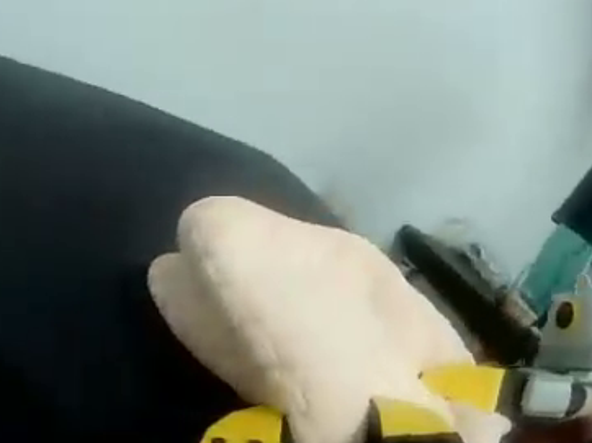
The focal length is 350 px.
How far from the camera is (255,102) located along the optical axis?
61.5cm

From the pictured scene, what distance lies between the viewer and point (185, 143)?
47.1 centimetres

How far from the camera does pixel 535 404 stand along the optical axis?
0.165m

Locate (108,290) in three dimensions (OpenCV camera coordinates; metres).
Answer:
(-0.110, 0.038, 0.179)

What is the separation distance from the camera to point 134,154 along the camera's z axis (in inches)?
13.38

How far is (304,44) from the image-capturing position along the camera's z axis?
57.8cm

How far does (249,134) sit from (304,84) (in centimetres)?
14.4

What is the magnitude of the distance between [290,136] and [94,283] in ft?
1.852

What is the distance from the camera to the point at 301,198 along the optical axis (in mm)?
611

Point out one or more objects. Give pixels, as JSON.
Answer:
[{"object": "cream towel", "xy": [283, 322]}]

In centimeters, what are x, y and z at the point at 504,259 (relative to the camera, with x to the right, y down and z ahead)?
(95.5, 15.8, 137.9)

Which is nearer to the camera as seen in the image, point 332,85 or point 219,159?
point 219,159

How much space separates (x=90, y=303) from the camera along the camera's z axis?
162 millimetres

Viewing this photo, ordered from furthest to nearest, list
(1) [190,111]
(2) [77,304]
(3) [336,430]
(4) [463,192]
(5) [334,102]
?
(4) [463,192] > (5) [334,102] > (1) [190,111] > (2) [77,304] > (3) [336,430]

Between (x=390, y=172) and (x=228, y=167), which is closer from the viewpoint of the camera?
(x=228, y=167)

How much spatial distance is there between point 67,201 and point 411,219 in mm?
935

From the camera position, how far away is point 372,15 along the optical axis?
0.584 m

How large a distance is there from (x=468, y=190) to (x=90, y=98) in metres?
1.026
